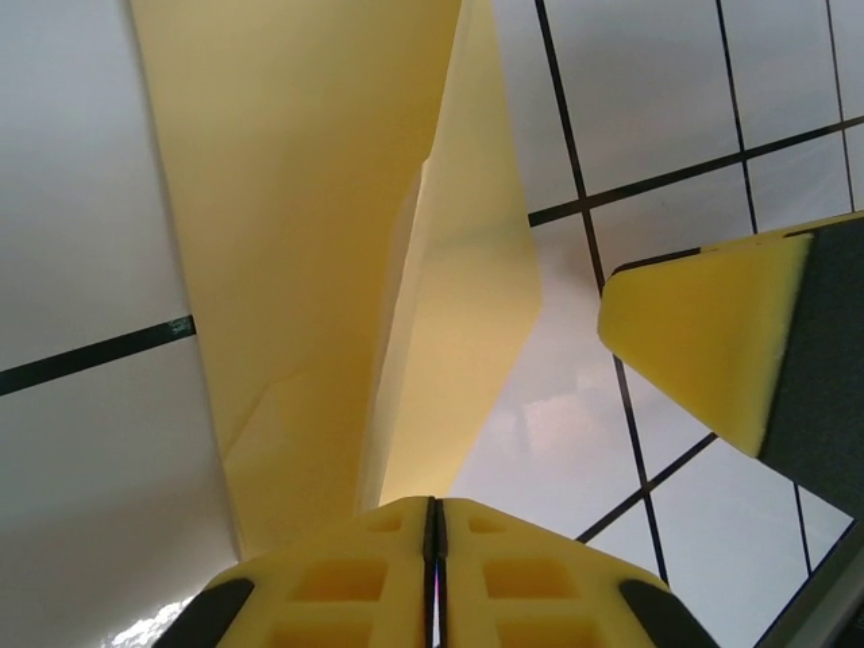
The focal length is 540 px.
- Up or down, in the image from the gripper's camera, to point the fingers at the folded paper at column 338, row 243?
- Up
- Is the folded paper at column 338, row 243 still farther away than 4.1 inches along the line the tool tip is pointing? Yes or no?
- No
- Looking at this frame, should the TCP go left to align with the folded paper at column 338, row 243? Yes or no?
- Yes
